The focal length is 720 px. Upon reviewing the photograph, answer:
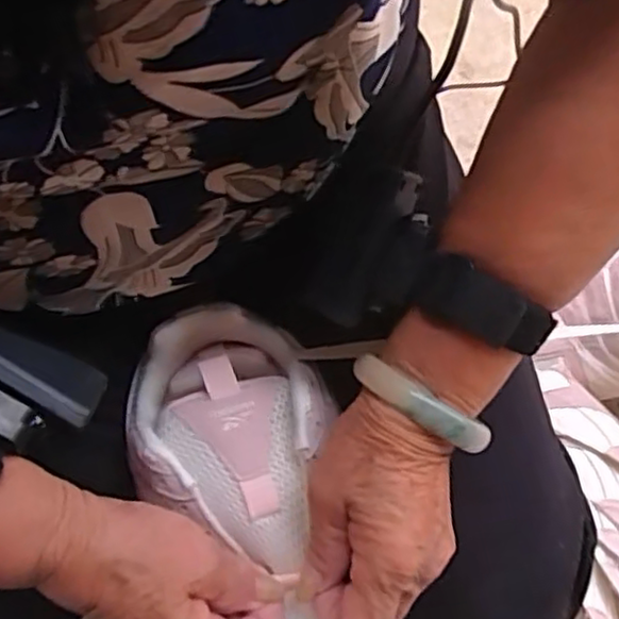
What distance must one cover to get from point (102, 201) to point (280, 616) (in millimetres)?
204

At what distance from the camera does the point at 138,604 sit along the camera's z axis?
0.281 meters

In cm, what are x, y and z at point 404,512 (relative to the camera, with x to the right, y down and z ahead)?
(3.8, 8.3, 29.5)

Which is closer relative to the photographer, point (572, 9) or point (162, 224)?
point (572, 9)

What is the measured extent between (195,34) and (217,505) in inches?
8.39

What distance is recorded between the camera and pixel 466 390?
300 mm

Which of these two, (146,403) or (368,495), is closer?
(368,495)

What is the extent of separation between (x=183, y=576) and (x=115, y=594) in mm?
27

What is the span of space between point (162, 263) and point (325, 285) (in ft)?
0.254

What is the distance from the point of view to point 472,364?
11.63 inches

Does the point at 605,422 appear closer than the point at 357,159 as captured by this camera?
No

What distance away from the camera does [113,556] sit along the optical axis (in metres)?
0.279

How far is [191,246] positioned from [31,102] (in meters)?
0.113

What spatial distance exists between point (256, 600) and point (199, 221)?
175mm

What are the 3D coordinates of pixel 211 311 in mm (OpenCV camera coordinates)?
(-53, 1, 378)

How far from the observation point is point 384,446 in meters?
0.301

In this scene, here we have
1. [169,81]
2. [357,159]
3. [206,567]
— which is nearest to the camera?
[169,81]

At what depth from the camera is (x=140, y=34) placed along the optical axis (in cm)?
21.8

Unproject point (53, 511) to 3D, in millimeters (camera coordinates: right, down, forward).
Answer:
(-102, 80, 280)

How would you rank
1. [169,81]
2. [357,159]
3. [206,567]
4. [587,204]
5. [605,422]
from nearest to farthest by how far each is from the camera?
1. [169,81]
2. [587,204]
3. [206,567]
4. [357,159]
5. [605,422]

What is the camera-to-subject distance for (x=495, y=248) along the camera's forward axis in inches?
11.10

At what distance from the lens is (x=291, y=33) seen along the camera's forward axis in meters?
0.240

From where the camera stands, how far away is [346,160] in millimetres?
359
